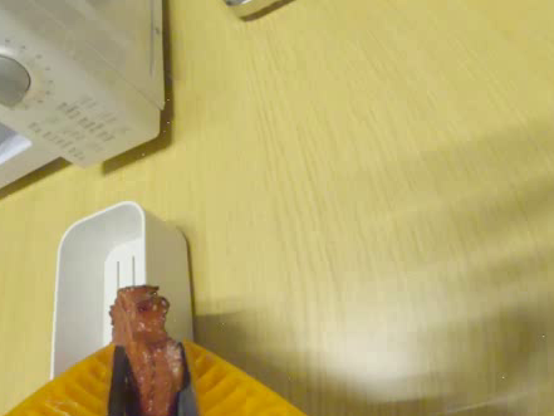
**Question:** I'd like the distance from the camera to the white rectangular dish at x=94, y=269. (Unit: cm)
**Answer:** Approximately 24.0 cm.

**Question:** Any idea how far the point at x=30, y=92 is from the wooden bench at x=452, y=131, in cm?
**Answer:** Approximately 27.0 cm.

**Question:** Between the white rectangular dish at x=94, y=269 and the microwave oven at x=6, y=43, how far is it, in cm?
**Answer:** Approximately 17.3 cm.

